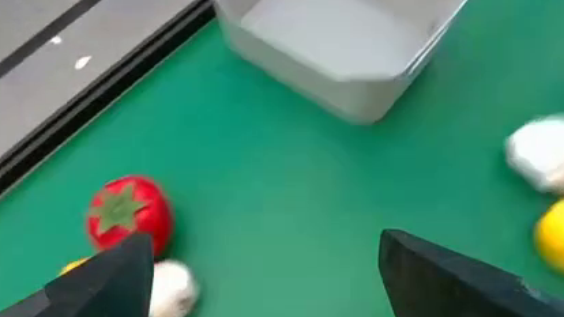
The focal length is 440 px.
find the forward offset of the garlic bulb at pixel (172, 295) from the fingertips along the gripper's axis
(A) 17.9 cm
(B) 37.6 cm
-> A
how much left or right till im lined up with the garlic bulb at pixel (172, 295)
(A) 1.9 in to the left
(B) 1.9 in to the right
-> A
